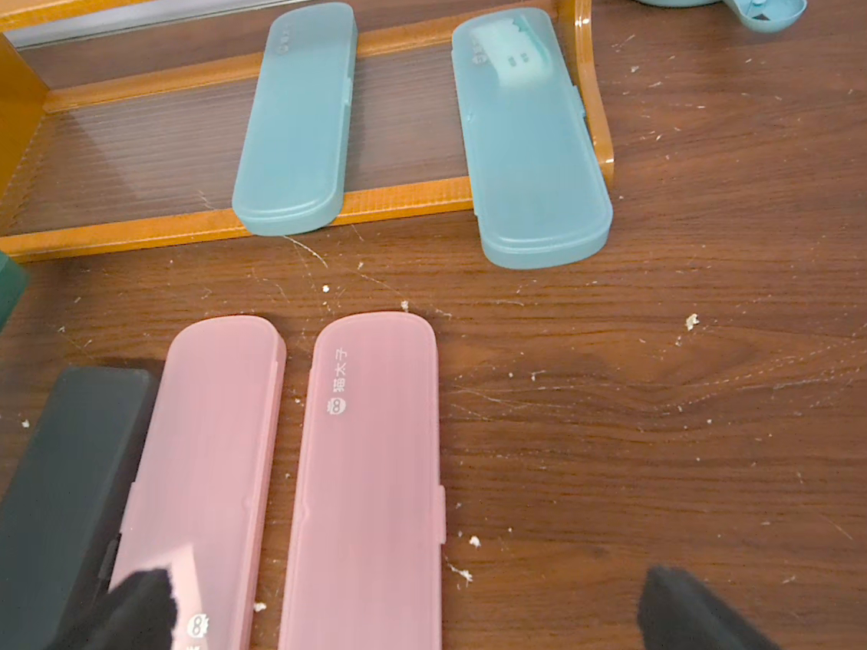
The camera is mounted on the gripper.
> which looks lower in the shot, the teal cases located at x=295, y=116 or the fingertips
The fingertips.
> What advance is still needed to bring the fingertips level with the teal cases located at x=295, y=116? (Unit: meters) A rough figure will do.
0.35 meters.
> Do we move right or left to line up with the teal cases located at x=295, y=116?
Left.
